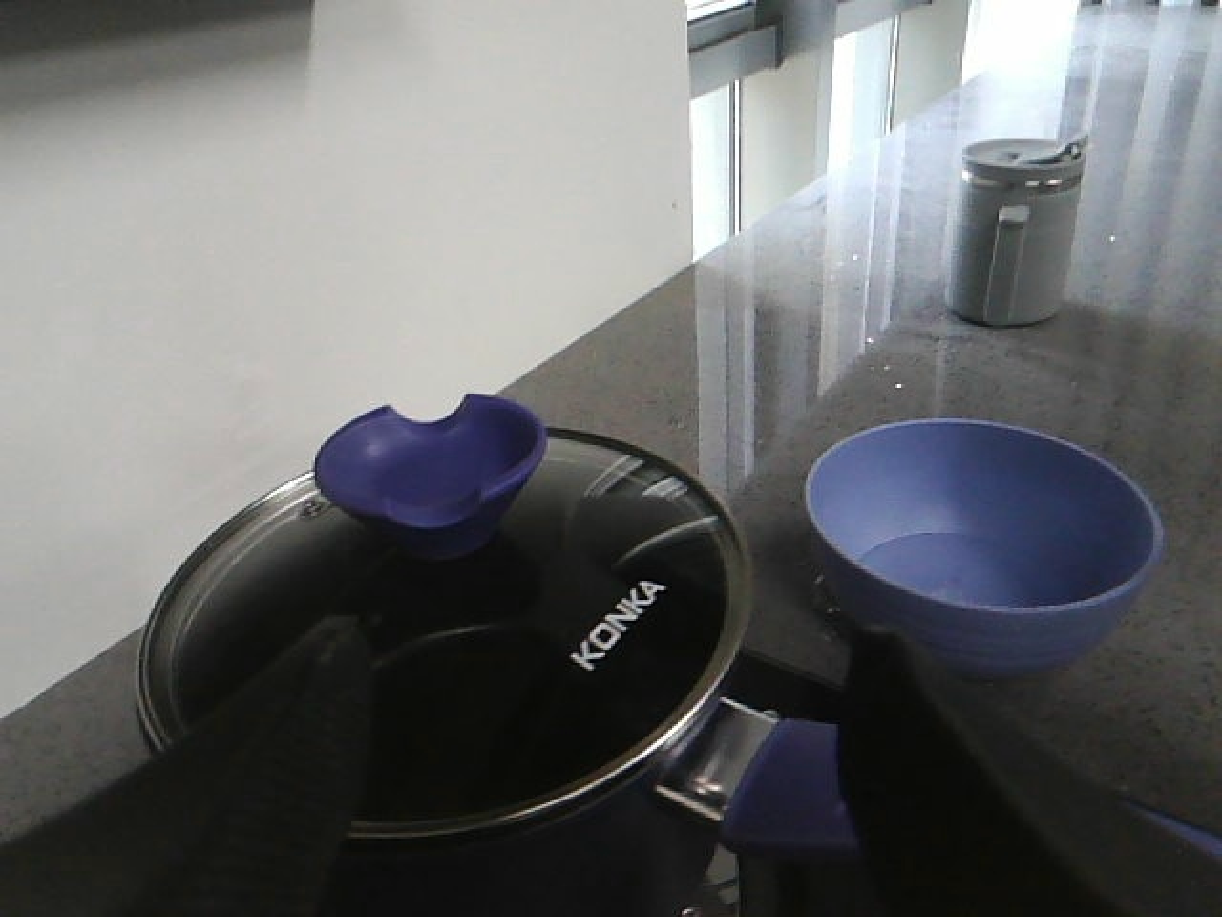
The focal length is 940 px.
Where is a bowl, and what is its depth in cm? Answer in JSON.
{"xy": [982, 539], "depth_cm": 48.2}
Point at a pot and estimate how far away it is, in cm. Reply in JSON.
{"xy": [562, 753], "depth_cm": 21.0}
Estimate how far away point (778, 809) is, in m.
0.212
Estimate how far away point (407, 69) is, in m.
0.538
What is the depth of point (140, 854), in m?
0.065
